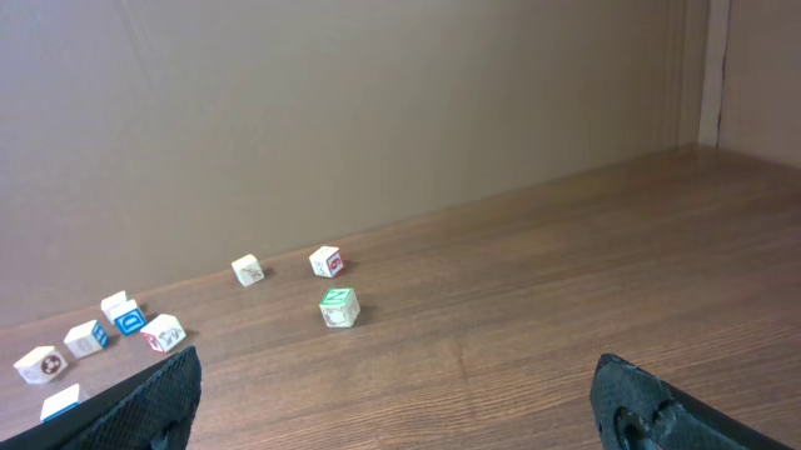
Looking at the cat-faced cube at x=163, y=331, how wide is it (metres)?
I'd estimate 0.040 m.
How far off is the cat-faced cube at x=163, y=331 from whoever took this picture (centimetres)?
It's roughly 46.0 cm from the lens.
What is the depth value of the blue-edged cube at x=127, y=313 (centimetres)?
Its depth is about 52.1 cm.
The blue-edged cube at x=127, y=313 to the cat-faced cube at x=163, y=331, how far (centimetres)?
Straight line: 10.3 cm.
